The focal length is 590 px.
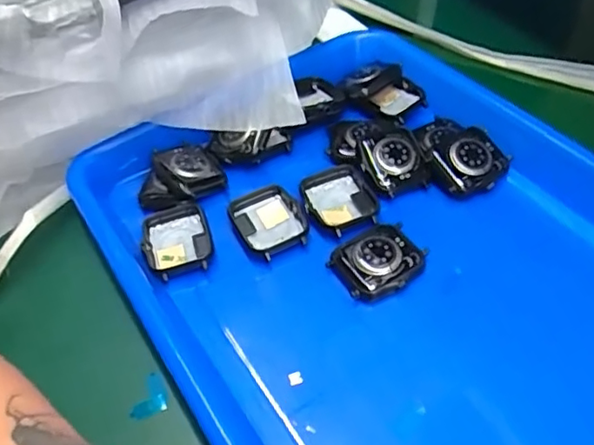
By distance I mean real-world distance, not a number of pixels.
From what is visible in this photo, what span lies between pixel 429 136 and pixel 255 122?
0.11m

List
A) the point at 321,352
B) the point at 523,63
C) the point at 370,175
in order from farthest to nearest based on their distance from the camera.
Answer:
the point at 523,63 > the point at 370,175 > the point at 321,352

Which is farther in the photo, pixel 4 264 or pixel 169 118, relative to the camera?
pixel 169 118

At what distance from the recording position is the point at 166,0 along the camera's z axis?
0.32 meters

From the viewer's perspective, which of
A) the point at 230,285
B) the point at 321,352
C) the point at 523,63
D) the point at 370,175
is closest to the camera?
the point at 321,352

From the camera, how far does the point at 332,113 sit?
15.32 inches

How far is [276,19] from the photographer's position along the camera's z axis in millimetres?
379

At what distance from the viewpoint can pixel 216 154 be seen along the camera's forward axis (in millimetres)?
373

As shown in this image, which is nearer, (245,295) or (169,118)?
(245,295)

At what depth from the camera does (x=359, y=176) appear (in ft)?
1.16

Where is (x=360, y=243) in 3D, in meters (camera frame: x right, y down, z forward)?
(0.034, 0.011, 0.316)

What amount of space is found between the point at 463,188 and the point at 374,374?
0.415ft

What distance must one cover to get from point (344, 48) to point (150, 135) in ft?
0.51

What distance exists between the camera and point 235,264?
326 mm

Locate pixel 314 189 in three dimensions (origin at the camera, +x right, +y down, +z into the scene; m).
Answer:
(0.010, -0.020, 0.352)

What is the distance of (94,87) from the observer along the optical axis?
33.1cm

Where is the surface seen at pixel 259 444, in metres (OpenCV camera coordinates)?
(-0.017, 0.100, 0.264)

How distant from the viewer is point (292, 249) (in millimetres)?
326

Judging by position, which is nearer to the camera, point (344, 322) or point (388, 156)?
point (344, 322)

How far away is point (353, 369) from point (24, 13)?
245 mm

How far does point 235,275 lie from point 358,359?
0.08m

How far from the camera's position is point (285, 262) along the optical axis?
12.78 inches

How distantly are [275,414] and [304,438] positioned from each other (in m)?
0.02
